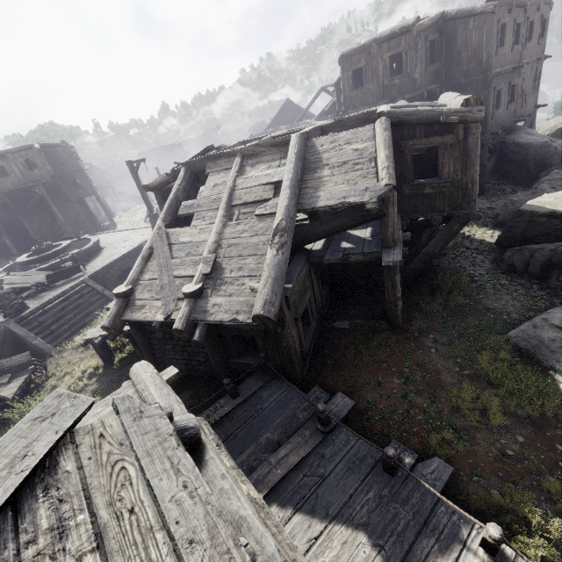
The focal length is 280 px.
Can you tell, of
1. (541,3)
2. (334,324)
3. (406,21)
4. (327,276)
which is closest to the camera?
(334,324)

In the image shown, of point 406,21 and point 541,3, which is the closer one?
point 406,21

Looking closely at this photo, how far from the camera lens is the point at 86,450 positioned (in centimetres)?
239

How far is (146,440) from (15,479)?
89cm

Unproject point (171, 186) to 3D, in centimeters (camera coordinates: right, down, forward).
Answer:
(-488, -421, 1255)

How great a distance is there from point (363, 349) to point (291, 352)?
2453 millimetres

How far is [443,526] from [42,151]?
3938 cm

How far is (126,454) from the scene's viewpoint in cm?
246

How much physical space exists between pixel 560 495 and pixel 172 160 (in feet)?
284

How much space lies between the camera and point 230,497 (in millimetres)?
2600

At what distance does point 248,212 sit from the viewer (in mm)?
8078

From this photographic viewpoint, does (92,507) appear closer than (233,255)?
Yes

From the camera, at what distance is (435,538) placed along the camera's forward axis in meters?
4.29

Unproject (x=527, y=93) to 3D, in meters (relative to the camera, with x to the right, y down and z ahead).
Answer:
(15.23, -11.59, 17.38)

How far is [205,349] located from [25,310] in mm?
10740

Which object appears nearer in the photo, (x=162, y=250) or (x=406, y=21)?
(x=162, y=250)

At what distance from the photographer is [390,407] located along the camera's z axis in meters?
6.64

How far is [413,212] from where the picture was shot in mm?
9023

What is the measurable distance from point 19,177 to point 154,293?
2985cm

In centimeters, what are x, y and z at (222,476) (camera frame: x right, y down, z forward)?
(-57, 192, 276)

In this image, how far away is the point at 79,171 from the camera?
99.1ft

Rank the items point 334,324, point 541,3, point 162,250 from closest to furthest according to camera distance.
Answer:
point 162,250, point 334,324, point 541,3

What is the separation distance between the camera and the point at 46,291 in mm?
14547
